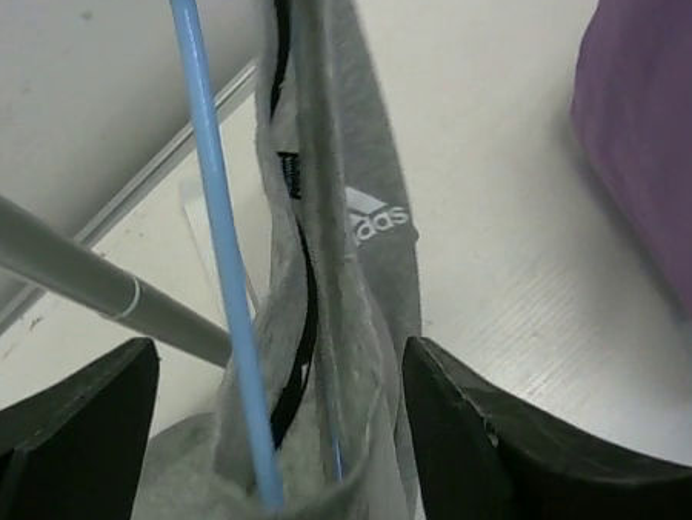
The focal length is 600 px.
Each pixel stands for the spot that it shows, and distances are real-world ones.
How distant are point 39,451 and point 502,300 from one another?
16.92 inches

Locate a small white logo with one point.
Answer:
(377, 219)

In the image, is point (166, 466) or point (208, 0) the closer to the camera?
point (166, 466)

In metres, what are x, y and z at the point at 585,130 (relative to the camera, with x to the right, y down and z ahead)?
(0.173, -0.094, 0.455)

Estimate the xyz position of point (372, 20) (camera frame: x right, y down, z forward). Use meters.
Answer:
(0.024, -0.225, 0.577)

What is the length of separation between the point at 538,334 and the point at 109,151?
0.421 metres

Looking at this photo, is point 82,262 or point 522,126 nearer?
point 82,262

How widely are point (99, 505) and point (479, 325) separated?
1.307 ft

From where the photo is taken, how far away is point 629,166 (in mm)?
413

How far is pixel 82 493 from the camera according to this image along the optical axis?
0.318 feet

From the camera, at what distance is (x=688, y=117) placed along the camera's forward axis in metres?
0.337

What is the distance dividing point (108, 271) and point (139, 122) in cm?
37.9

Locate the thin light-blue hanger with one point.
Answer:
(206,168)

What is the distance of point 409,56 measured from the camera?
55.8cm

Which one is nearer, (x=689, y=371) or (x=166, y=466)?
(x=689, y=371)

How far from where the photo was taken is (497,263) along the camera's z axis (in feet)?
1.597

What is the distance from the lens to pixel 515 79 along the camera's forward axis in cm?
53.3

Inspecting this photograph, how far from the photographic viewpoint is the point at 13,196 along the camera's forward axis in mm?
524

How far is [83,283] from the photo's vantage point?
0.224 metres
